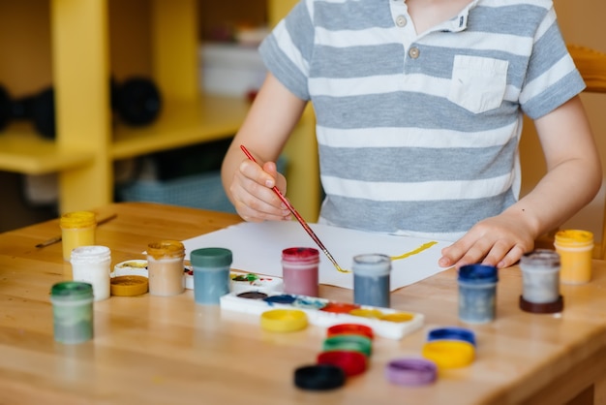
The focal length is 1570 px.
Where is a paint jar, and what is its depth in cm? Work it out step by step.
Location: (72, 311)
Edge pixels: (71, 281), (74, 343)
Size in the image = √((74 - 71)² + (343 - 281)²) = 62 px
Actual size ≈ 5.0 cm
Distance from the camera = focal length · actual size / size in the image = 1570 · 5.0 / 62 = 126.6 cm
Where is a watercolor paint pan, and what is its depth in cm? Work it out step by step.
Location: (326, 312)
Edge pixels: (222, 296), (421, 326)
Size in the image = √((421 - 222)² + (326 - 296)²) = 201 px
Actual size ≈ 16.8 cm
Distance from the camera = focal length · actual size / size in the image = 1570 · 16.8 / 201 = 131.2 cm
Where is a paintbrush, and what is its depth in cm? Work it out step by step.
Location: (299, 218)
Edge pixels: (240, 145), (344, 272)
Size in the image = √((344 - 240)² + (272 - 145)²) = 164 px
Actual size ≈ 15.7 cm
Distance from the camera = focal length · actual size / size in the image = 1570 · 15.7 / 164 = 150.3 cm
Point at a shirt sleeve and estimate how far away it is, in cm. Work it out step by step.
Location: (549, 72)
Edge pixels: (545, 114), (552, 6)
Size in the image = √((552 - 545)² + (114 - 6)²) = 108 px
Actual size ≈ 11.7 cm
Distance from the camera = focal length · actual size / size in the image = 1570 · 11.7 / 108 = 170.1 cm
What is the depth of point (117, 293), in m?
1.40
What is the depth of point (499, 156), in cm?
174.5
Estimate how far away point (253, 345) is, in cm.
126.2
